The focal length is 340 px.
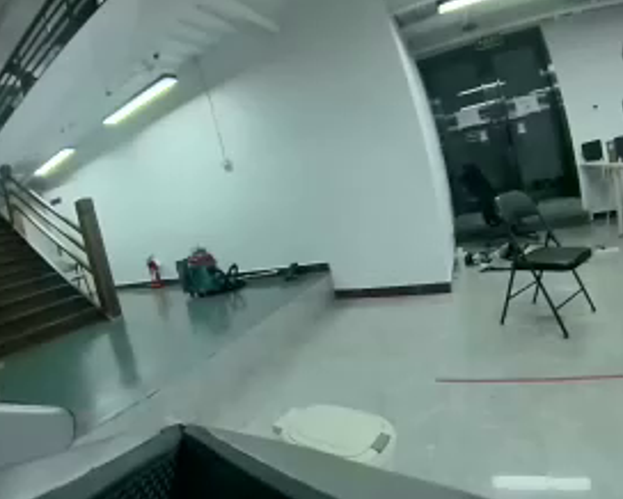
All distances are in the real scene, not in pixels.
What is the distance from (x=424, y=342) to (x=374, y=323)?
505mm

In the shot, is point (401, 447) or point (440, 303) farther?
point (440, 303)

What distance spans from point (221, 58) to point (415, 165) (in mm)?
2208

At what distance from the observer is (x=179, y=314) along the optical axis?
2665 millimetres

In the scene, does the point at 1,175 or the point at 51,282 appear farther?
the point at 1,175

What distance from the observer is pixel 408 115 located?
2872 millimetres

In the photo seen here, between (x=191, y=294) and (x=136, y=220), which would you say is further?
(x=136, y=220)

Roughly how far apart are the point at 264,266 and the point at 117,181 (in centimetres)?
251.7

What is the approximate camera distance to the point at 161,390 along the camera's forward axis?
54.46 inches

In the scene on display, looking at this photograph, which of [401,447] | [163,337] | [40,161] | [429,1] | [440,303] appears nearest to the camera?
[401,447]

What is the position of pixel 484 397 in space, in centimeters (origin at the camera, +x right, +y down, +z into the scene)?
(79.2, 62.4, 149.8)

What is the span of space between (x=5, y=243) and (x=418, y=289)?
4.688 meters

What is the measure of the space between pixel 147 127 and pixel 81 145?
5.167ft

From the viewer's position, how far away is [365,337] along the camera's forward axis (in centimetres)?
239.8

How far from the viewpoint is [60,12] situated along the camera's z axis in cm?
274.5

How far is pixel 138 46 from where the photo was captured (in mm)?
2450

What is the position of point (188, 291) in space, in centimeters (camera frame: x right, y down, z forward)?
(-121.6, 43.2, 332.7)

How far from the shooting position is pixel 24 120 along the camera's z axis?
301.7cm

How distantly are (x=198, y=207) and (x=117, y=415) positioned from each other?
2.947 m

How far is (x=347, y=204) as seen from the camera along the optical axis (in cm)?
319.7

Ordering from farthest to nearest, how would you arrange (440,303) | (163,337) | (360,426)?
1. (440,303)
2. (163,337)
3. (360,426)

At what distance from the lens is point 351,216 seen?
10.511 ft

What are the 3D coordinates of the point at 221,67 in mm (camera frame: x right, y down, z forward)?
(-844, -1930, 3347)
